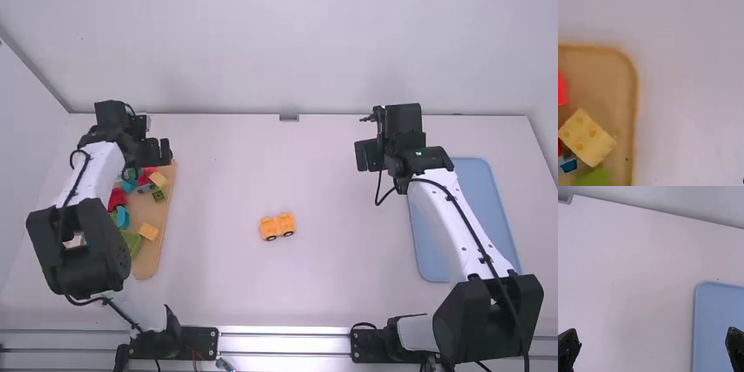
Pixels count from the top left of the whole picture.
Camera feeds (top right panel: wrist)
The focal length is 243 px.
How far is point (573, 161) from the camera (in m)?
0.218
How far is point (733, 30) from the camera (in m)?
0.240
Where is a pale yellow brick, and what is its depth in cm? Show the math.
Pixel: (586, 137)
Endpoints: (567, 121), (606, 157)
Apparent size = √((606 - 567)² + (157 - 121)²) = 53 px
True size ≈ 5.0 cm
Distance from the camera = focal length × true size / apparent size = 243 × 5.0 / 53 = 22.9 cm
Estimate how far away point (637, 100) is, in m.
0.235
